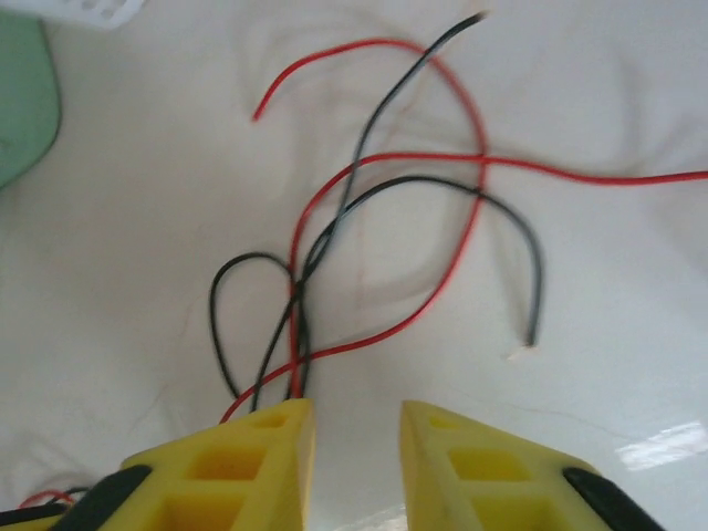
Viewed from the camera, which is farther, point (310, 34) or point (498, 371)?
point (310, 34)

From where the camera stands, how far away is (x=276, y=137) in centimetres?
23.2

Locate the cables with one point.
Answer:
(332, 221)

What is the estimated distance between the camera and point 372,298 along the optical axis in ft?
0.70

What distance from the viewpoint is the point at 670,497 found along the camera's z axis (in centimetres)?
17.3

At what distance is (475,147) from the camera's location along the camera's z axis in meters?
0.20

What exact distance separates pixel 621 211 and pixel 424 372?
109mm

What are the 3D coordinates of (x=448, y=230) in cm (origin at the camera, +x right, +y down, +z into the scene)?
(4.5, -1.6, 20.2)

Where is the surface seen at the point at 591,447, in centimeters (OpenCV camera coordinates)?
(10.1, 7.7, 18.2)

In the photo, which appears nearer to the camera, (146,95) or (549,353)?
(549,353)

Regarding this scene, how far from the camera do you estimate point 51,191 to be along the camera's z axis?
28.8 cm

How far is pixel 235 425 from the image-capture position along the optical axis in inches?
3.07

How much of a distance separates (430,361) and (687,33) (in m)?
0.17

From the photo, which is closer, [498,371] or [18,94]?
[498,371]

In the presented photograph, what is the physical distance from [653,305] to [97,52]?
33.7cm

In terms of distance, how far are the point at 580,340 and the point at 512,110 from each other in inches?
4.11

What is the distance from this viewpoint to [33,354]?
0.29m

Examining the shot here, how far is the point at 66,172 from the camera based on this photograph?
0.930 feet
